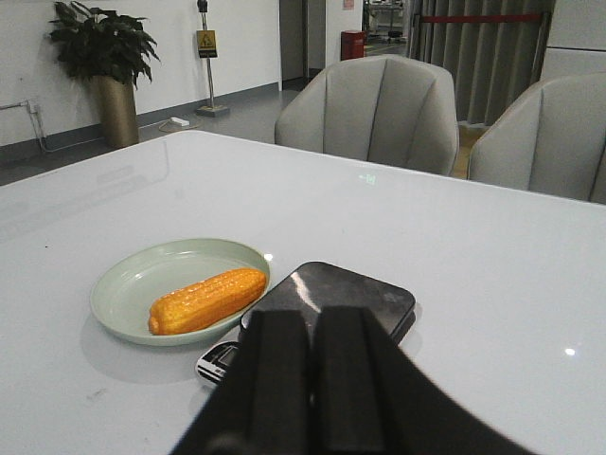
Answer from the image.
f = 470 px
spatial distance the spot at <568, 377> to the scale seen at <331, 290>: 0.231 m
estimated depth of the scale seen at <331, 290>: 0.490 m
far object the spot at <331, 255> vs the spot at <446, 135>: The spot at <446, 135>
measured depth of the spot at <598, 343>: 0.468 m
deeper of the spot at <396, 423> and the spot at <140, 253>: The spot at <140, 253>
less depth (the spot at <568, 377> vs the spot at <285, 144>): The spot at <568, 377>
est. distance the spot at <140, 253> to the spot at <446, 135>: 0.741 m
